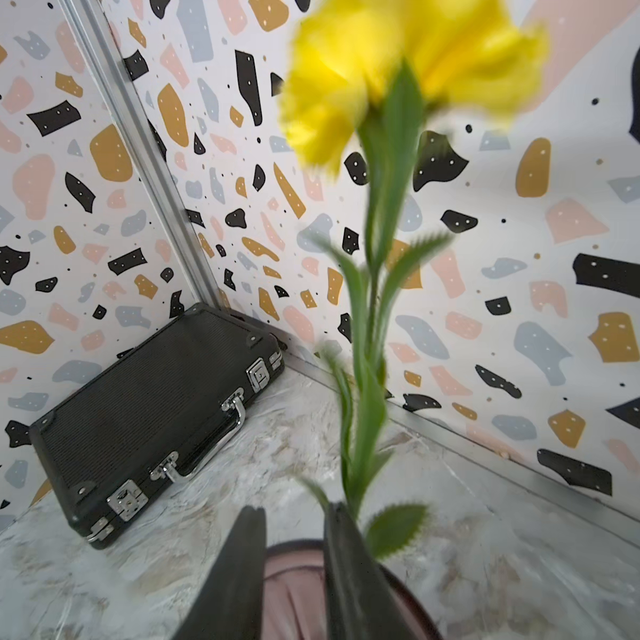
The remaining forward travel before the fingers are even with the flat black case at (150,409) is 11.5 inches.
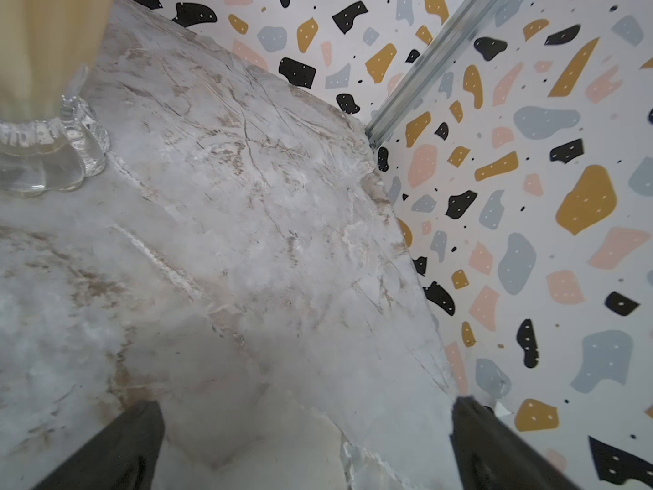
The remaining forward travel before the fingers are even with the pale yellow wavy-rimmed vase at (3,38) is 2.9 inches.
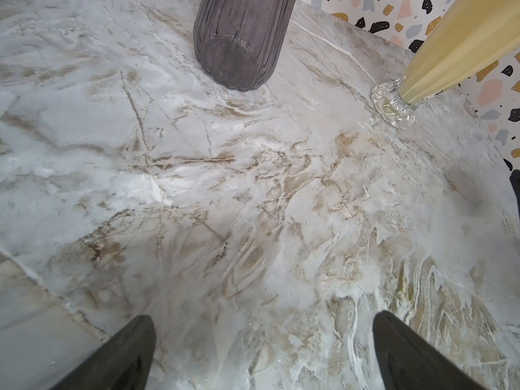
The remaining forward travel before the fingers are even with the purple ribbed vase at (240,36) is 8.3 inches.
